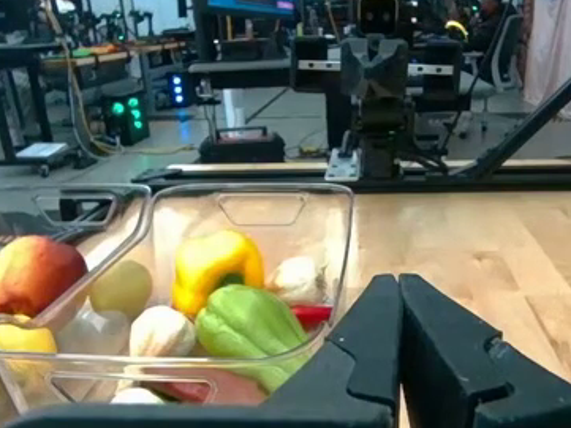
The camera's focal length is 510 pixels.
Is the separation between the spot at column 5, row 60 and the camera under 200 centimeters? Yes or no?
No.
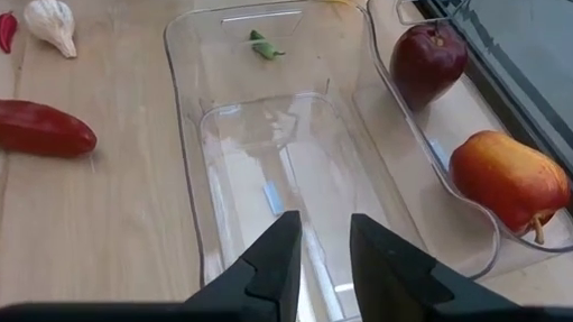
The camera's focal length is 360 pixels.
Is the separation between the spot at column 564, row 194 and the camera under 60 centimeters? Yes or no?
Yes.
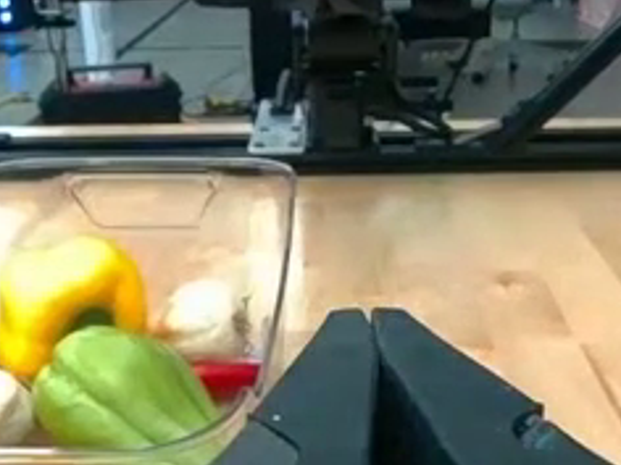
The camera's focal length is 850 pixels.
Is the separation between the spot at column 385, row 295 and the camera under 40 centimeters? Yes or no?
No.
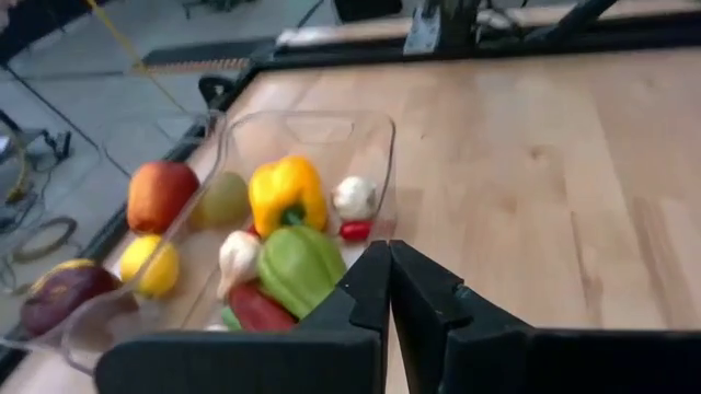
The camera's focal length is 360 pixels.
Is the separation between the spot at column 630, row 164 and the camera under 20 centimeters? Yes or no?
No.
